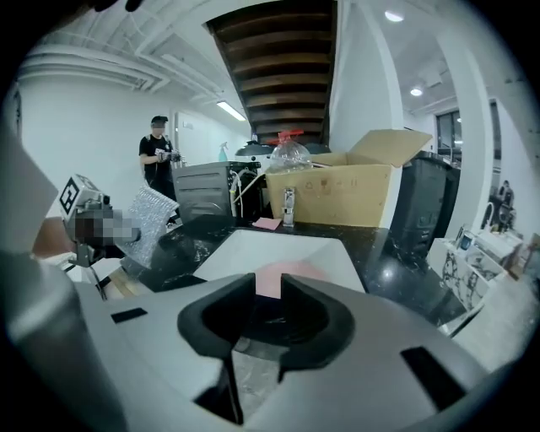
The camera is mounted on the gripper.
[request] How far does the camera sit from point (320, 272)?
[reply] 11.9 in
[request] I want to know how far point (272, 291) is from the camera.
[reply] 9.8 in
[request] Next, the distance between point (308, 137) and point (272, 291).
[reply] 101.1 in
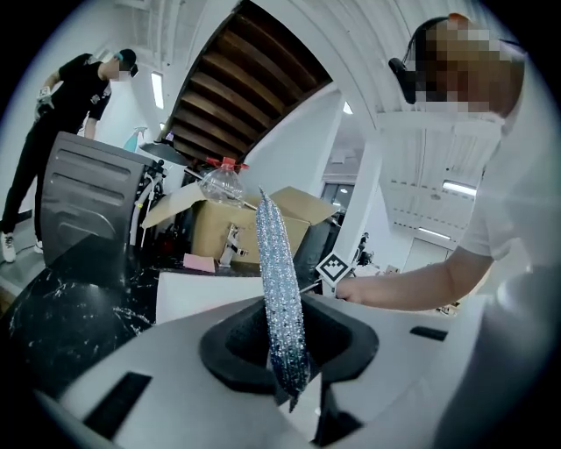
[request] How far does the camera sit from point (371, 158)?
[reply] 60.2 in
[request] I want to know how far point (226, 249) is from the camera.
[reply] 18.4 in
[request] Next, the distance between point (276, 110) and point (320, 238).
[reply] 67.3 in
